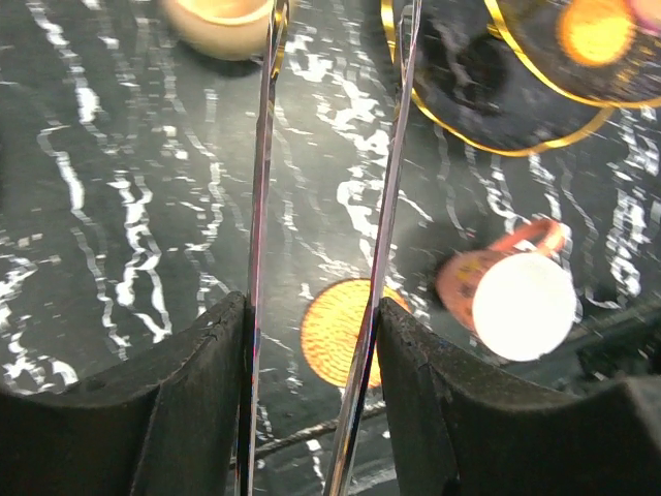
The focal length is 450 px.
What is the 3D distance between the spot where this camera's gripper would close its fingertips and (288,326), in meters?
0.272

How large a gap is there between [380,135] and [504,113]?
122 millimetres

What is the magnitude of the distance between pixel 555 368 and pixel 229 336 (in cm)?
45.3

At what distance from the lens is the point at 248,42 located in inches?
12.39

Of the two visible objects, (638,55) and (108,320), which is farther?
(108,320)

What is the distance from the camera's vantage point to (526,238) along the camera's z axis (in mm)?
399

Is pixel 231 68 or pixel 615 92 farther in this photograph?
pixel 231 68

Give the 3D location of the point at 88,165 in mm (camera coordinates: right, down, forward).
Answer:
(-202, -69, 366)

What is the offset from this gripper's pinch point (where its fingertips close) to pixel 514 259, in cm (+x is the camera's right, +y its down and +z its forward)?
(14.3, -1.0, 18.5)

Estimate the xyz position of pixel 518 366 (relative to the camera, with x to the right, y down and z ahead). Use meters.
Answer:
(0.194, 0.122, 0.463)

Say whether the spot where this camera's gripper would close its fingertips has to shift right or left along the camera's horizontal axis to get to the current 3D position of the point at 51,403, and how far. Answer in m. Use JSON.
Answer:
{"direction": "left", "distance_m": 0.021}

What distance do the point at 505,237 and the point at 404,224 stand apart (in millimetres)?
92

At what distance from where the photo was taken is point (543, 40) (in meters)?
0.298

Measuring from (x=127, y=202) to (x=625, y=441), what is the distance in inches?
15.59

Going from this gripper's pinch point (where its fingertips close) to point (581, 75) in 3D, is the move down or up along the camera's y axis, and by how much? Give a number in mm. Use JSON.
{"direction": "up", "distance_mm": 133}

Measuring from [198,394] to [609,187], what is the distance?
488 millimetres

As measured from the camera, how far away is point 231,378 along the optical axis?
0.389ft

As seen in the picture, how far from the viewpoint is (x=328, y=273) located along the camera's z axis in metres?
0.414

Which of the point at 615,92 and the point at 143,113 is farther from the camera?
the point at 143,113

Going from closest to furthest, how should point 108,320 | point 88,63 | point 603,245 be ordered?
1. point 88,63
2. point 108,320
3. point 603,245

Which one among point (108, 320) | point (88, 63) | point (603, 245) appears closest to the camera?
point (88, 63)

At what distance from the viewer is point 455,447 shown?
0.065 meters

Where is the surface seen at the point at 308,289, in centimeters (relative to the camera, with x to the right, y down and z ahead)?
(-2.1, 3.9, 41.3)

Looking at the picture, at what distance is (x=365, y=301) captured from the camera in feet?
1.372

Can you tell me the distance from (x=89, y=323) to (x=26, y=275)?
0.065 metres

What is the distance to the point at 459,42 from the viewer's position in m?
0.409

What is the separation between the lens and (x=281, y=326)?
413mm
